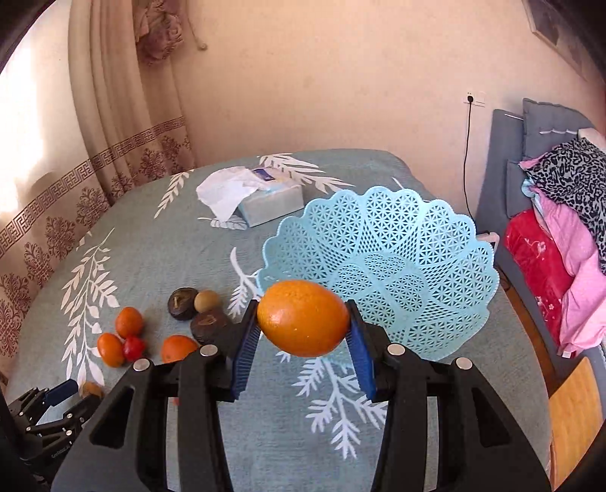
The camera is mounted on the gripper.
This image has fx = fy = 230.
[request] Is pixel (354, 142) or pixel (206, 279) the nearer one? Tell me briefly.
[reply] It's pixel (206, 279).
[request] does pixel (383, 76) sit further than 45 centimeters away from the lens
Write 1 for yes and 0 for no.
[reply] 1
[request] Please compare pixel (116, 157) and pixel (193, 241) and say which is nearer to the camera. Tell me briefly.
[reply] Pixel (193, 241) is nearer the lens.
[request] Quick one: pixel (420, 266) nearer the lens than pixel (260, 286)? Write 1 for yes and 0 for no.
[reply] 0
